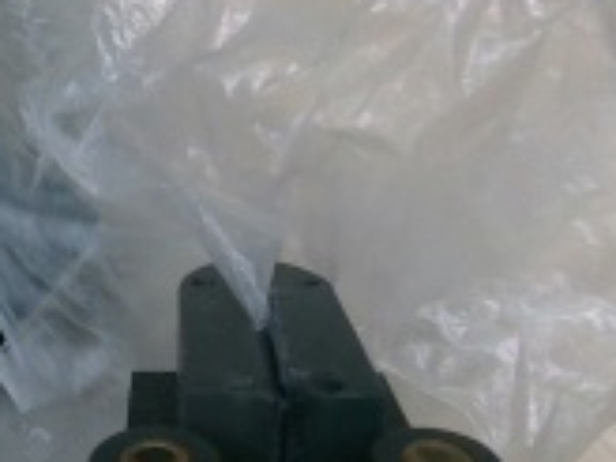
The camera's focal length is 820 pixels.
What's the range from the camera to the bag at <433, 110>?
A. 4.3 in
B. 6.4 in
B. 6.4 in
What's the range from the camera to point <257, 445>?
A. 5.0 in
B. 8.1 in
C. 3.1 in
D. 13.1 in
C. 3.1 in
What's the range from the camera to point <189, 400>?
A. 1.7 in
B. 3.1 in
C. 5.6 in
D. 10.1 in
B. 3.1 in
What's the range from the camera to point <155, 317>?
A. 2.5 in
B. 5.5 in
B. 5.5 in
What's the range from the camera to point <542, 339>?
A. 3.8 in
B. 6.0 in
B. 6.0 in
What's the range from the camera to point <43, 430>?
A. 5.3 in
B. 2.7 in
A. 5.3 in
